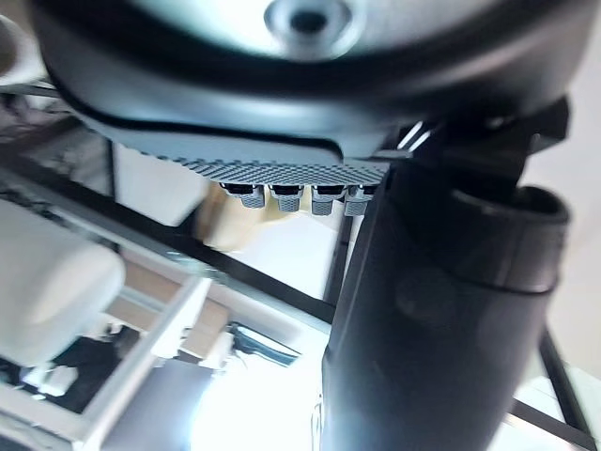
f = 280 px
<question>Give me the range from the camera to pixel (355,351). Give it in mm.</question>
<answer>The camera is 61 millimeters from pixel (355,351).</answer>
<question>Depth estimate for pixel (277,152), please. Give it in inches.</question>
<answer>About 2.4 inches.</answer>
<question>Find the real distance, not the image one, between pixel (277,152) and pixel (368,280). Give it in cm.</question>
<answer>That's roughly 3.3 centimeters.</answer>
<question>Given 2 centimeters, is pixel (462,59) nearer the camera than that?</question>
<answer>Nope</answer>
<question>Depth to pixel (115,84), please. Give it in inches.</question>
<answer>It's about 1.8 inches away.</answer>
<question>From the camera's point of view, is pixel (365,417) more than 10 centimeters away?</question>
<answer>Nope</answer>
